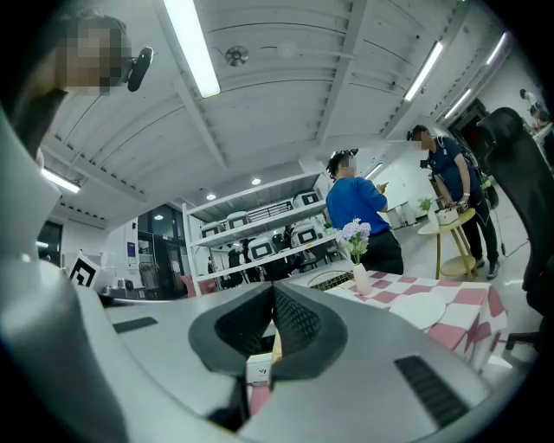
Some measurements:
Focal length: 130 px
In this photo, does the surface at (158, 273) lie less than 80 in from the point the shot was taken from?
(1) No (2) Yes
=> 1
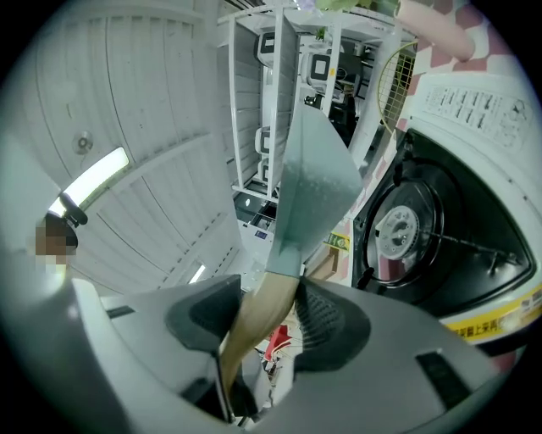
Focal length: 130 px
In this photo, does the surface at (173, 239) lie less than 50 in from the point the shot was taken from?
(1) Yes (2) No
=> 2
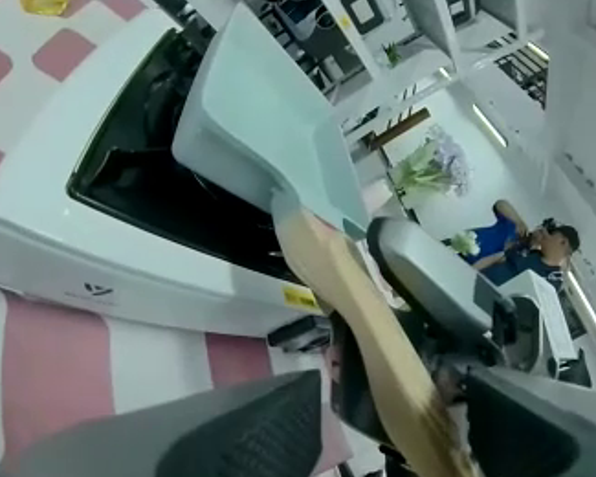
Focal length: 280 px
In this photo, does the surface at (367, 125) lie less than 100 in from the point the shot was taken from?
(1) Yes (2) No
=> 1
